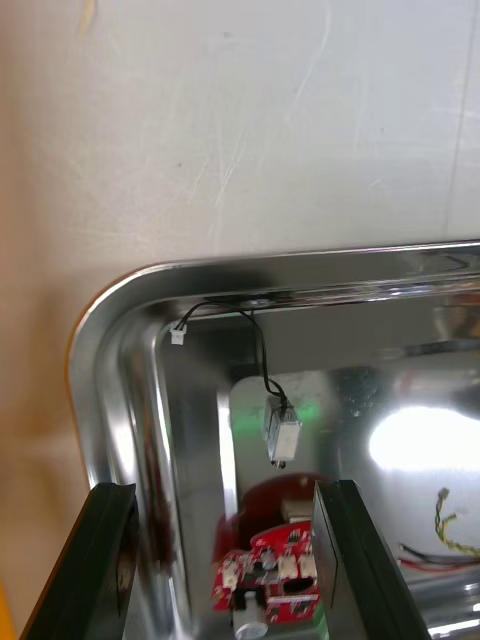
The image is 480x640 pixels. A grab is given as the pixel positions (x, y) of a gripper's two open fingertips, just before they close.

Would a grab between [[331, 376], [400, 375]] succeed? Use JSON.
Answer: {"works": false, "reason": "misses"}

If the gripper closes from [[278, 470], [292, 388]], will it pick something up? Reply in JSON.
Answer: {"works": true}

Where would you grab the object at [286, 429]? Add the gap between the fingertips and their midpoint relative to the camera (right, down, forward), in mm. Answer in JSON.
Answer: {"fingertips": [[244, 431], [314, 430]], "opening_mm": 33, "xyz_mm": [23, 55, 180]}

